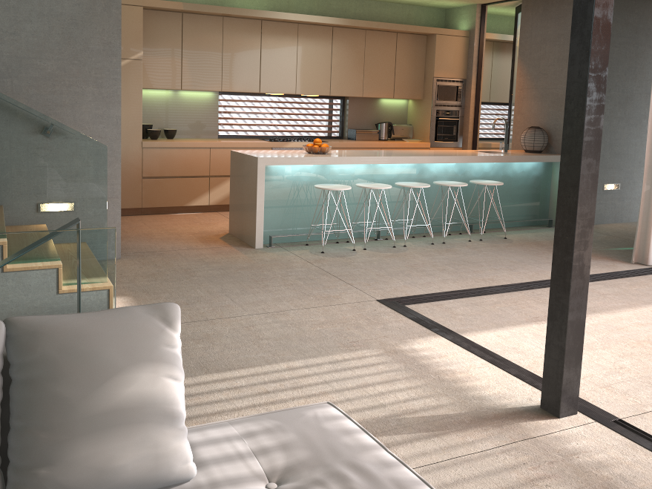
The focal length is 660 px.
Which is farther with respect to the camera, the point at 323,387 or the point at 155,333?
the point at 323,387

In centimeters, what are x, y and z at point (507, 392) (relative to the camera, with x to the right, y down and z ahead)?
(94, 76, 351)

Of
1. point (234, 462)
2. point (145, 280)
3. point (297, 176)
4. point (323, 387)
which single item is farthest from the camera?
point (297, 176)

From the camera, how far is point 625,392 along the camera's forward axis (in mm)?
3635

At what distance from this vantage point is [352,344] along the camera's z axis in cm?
407

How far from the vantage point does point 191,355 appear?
12.4ft

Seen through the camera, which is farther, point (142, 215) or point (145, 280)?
point (142, 215)

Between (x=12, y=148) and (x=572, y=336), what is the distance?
3426mm

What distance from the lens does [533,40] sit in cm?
843

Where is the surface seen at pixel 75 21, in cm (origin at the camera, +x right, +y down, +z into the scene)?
(-208, -184, 525)

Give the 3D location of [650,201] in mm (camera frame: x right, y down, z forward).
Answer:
(3099, -417, 6329)

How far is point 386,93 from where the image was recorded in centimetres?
935

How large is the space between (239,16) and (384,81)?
2.37 metres

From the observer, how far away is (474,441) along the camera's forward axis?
118 inches

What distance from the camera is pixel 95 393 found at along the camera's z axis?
1.75 meters

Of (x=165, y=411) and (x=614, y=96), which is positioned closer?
(x=165, y=411)

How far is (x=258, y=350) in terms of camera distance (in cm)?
391

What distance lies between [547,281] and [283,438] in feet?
13.4

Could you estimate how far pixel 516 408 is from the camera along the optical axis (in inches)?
131

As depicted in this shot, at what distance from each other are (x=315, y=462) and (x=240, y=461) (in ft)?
0.73

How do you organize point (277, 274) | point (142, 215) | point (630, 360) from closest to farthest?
point (630, 360)
point (277, 274)
point (142, 215)

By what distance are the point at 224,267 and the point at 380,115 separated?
497cm

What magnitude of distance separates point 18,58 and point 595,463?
4884 millimetres
